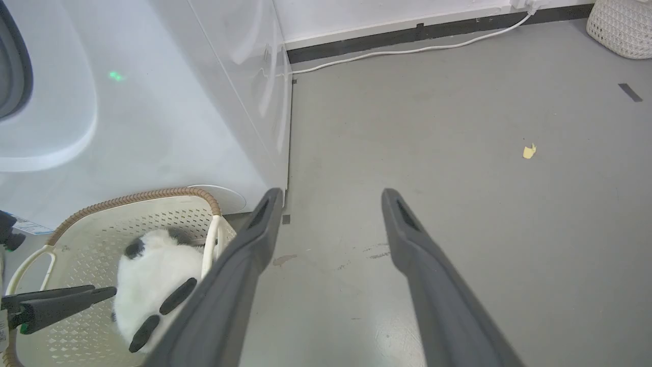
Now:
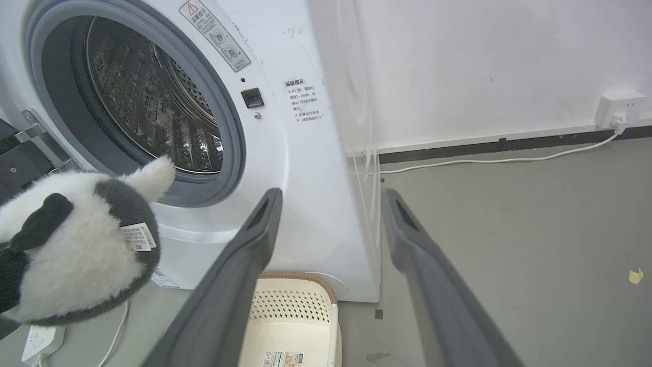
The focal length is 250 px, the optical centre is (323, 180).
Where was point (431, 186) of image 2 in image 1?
[346, 84]
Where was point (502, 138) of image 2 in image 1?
[420, 24]
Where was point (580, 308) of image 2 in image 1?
[477, 187]
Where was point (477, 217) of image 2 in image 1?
[389, 111]
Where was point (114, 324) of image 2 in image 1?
out of view
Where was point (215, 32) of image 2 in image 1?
out of view
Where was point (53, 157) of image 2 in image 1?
out of view
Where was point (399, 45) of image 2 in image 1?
out of view
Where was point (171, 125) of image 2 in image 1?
out of view
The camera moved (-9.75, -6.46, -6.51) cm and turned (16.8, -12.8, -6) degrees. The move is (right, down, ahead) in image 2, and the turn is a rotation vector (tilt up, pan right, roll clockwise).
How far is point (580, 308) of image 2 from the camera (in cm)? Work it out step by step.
Same point in image 1: (477, 187)
Lens distortion: too large to triangulate
Depth ≈ 43.5 cm
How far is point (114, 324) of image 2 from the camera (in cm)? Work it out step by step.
Same point in image 1: out of view, so can't triangulate
Depth ≈ 66.6 cm
